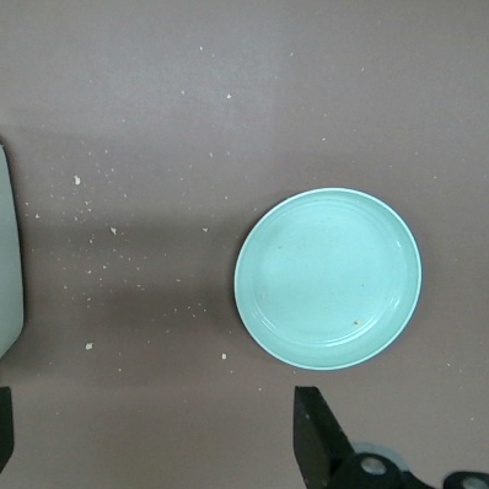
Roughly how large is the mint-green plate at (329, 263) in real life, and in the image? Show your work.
True size: about 19.9 cm
Edges: (235, 278), (420, 278)
Apparent size = 420 - 235 = 185 px
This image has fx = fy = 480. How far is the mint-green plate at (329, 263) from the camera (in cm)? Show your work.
Depth = focal length * true size / apparent size = 480 * 19.9 / 185 = 51.6 cm
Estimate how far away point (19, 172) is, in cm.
50.3
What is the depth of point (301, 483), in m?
0.563
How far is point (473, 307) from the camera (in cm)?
53.2
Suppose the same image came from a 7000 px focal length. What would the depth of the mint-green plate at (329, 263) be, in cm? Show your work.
Depth = focal length * true size / apparent size = 7000 * 19.9 / 185 = 753.0 cm
